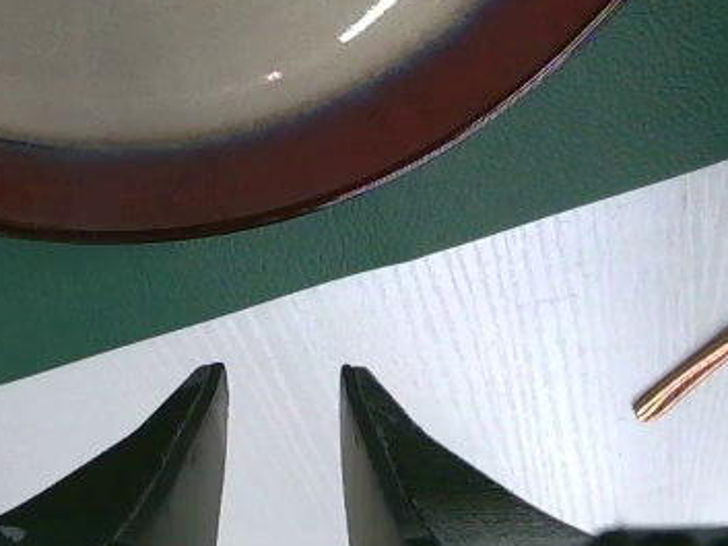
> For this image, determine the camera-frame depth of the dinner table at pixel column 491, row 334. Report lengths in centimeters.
Approximately 23.5 centimeters.
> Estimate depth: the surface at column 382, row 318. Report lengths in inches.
8.8 inches or so.
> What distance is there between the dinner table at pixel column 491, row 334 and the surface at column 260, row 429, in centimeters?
My estimate is 7.7 centimeters.
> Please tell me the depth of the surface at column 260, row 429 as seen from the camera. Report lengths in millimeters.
It's about 252 millimeters away.
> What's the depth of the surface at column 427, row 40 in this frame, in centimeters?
15.1 centimeters, roughly.
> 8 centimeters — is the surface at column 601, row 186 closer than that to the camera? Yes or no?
no
